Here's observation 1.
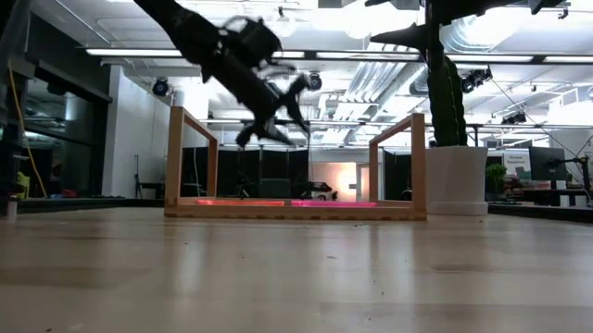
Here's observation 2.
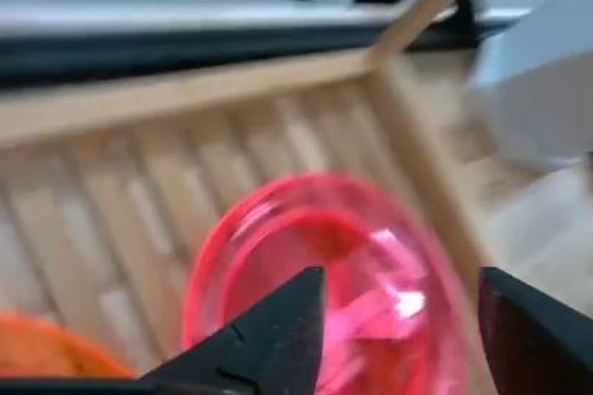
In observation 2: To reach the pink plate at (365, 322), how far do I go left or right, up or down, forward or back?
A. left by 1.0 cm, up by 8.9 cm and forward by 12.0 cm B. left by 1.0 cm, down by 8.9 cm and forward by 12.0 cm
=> B
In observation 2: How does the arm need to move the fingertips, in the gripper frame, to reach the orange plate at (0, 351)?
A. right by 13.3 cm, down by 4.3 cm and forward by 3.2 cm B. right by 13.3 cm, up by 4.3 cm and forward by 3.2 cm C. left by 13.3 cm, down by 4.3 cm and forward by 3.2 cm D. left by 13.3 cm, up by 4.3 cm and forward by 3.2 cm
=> C
